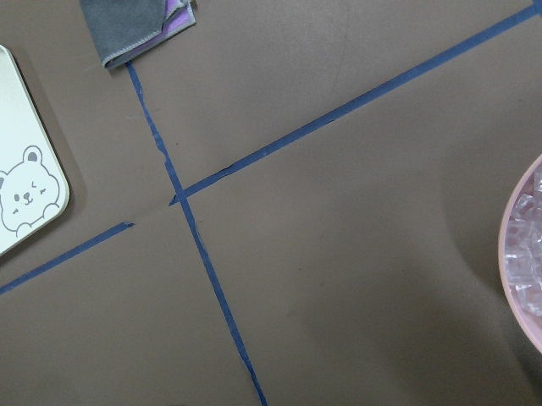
Operator: Depth to the spot at pixel <210, 124>, please. Give it in centimetres.
Robot: Looking through the camera, the spot at pixel <210, 124> is about 44.7 centimetres away.
Operator: Depth to the spot at pixel <218, 216>, please. Give it in centimetres.
Robot: Looking through the camera, the spot at pixel <218, 216> is about 44.4 centimetres away.
Operator: Depth to the spot at pixel <179, 370>, please. Give it in centimetres.
Robot: Looking through the camera, the spot at pixel <179, 370> is about 45.9 centimetres away.
